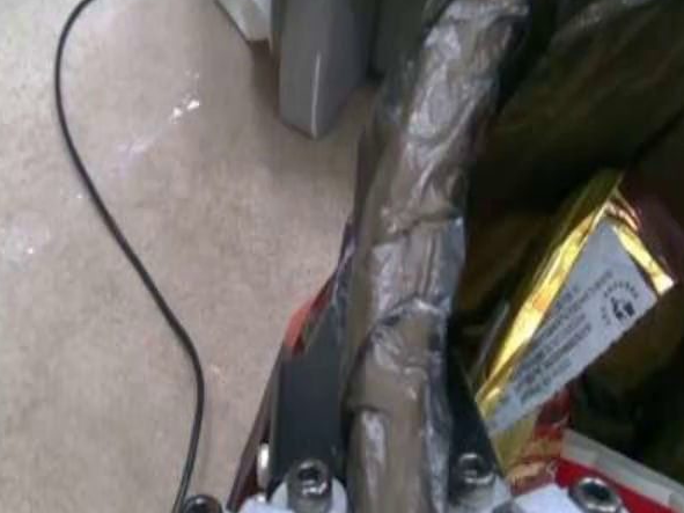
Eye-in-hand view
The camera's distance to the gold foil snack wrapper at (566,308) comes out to 21 cm.
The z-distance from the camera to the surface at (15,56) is 62 cm.
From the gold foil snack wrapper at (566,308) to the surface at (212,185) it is 42 cm.
